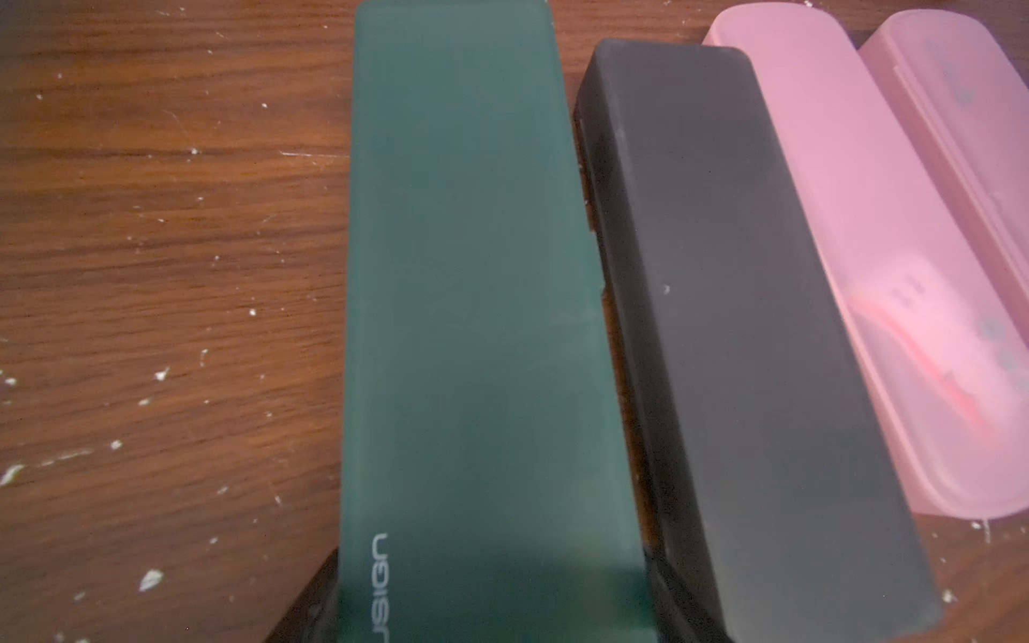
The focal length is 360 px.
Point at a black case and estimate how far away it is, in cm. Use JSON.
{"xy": [795, 550], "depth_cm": 9.9}
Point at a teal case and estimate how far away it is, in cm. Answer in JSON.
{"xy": [491, 545], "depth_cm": 8.3}
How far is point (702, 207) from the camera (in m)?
0.12
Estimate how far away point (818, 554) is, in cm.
9.9
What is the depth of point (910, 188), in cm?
15.5
